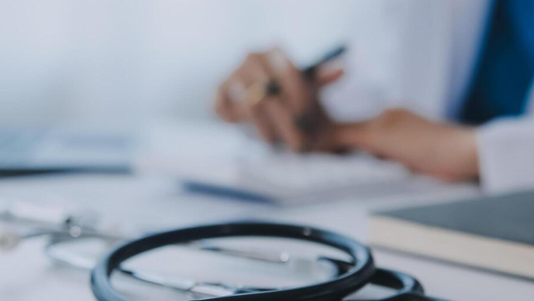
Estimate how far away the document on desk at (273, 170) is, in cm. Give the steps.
Endpoints: (144, 132), (407, 183)
Actual size ≈ 22.6 cm
Size in the image = sqrt((407 - 144)^2 + (183 - 132)^2) = 268 px
Focal length ≈ 700 px
Distance from the camera = focal length * actual size / size in the image = 700 * 22.6 / 268 = 59.0 cm
